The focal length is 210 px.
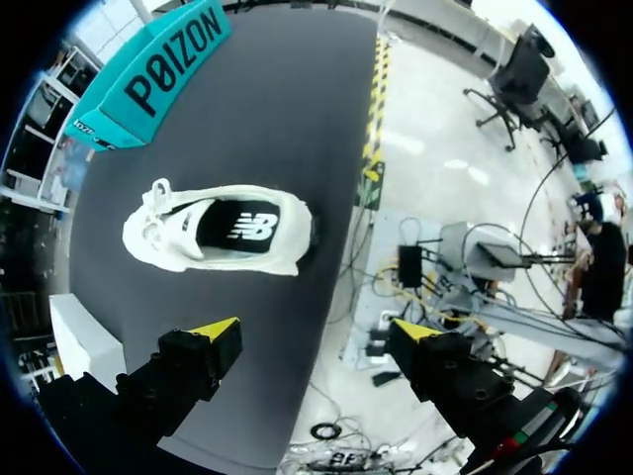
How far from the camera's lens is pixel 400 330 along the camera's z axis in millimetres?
88

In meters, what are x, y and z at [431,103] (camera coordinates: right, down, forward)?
(0.849, -1.035, 1.121)

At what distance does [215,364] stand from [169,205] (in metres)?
0.17

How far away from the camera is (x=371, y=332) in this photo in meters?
0.87

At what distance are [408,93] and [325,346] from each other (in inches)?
68.66

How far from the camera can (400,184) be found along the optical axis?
1060 mm

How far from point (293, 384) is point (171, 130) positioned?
481 mm

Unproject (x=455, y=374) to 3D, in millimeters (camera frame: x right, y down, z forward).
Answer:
(47, 45, 49)

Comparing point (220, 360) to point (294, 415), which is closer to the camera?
point (220, 360)

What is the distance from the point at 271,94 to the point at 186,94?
0.20 metres

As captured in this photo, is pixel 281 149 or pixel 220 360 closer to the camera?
pixel 220 360

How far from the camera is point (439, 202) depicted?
105.7cm

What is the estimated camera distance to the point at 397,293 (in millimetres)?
892

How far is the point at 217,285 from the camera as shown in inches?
10.22

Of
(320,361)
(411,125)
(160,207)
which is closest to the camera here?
(160,207)

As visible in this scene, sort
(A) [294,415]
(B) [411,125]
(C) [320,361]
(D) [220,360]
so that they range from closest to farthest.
1. (D) [220,360]
2. (A) [294,415]
3. (C) [320,361]
4. (B) [411,125]

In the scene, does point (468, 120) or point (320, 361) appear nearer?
point (320, 361)

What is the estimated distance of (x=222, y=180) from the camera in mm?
271

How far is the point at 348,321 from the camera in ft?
3.29

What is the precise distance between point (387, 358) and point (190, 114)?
3.685ft

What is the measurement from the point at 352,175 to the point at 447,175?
115.1 cm

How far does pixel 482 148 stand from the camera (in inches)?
43.29

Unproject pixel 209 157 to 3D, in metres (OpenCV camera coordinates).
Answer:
(-0.168, -0.132, 0.274)
